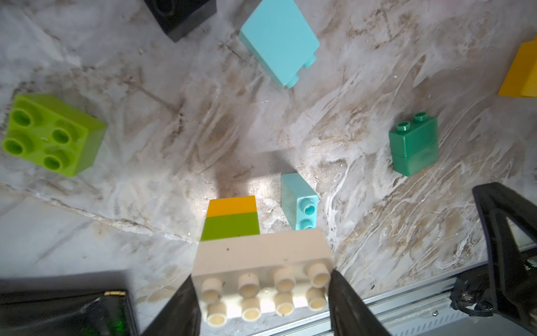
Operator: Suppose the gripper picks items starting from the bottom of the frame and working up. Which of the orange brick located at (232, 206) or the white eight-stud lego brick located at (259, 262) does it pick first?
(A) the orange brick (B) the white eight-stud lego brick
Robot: B
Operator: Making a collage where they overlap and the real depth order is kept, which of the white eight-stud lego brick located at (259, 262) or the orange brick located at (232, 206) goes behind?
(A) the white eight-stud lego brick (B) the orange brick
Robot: B
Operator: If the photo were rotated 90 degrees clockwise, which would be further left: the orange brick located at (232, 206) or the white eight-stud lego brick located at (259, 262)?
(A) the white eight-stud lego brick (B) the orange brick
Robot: A
